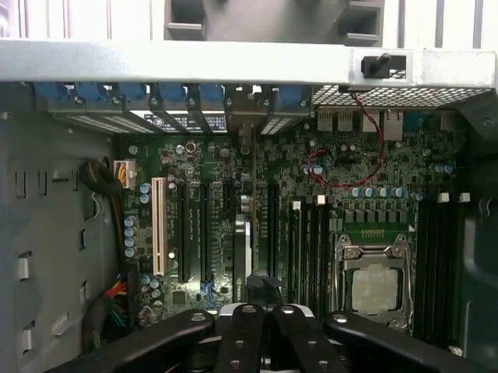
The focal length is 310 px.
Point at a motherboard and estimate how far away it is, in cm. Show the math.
Pixel: (220, 211)
Edge pixels: (125, 215), (417, 220)
Apparent size = √((417 - 125)² + (220 - 215)²) = 292 px
True size ≈ 27.2 cm
Distance = focal length · true size / apparent size = 310 · 27.2 / 292 = 28.9 cm
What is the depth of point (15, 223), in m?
0.15
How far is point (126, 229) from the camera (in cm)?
26.9
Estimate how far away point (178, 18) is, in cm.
26.1
